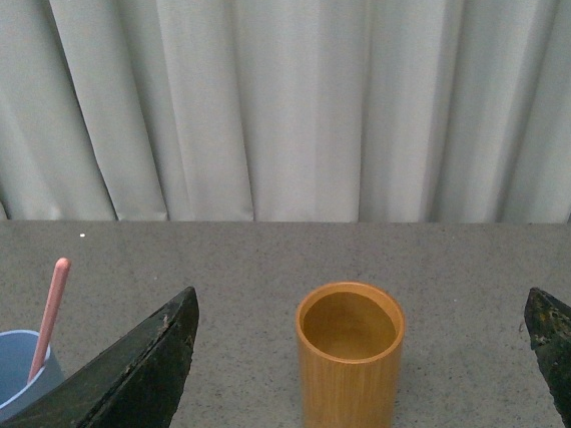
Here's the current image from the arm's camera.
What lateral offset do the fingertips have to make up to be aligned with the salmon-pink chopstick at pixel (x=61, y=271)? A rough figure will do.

The TCP must translate sideways to align with the salmon-pink chopstick at pixel (x=61, y=271), by 16 cm to the left.

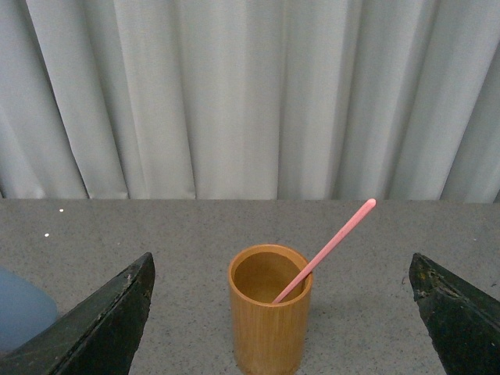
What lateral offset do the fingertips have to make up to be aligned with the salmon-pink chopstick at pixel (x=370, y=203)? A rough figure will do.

The TCP must translate sideways to align with the salmon-pink chopstick at pixel (x=370, y=203), by 7 cm to the right.

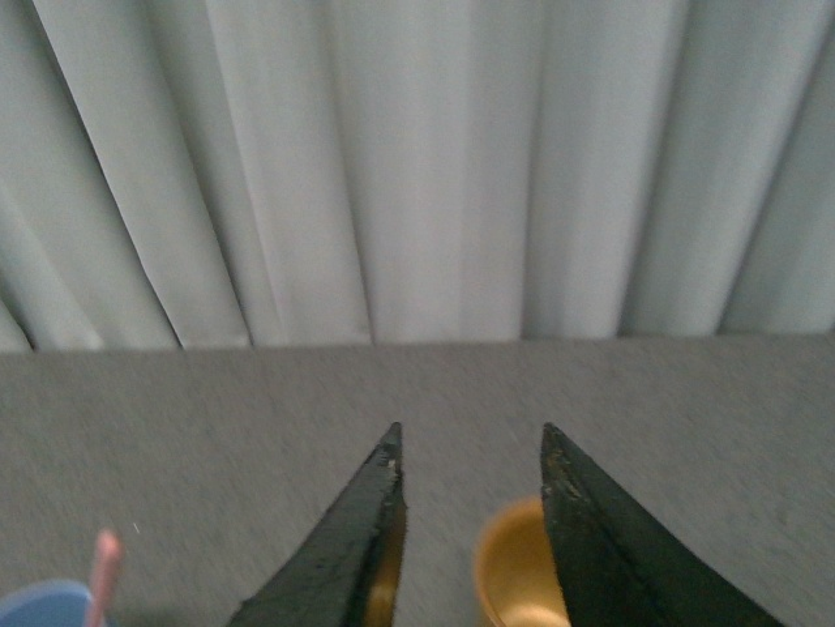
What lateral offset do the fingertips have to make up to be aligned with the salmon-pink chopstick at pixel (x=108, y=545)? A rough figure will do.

The TCP must translate sideways to align with the salmon-pink chopstick at pixel (x=108, y=545), by 13 cm to the left.

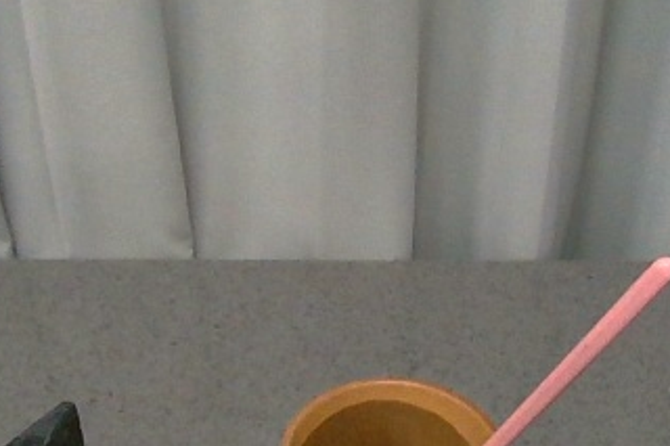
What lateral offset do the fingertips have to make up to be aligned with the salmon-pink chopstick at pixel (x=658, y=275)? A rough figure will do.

The TCP must translate sideways to align with the salmon-pink chopstick at pixel (x=658, y=275), by 7 cm to the right.

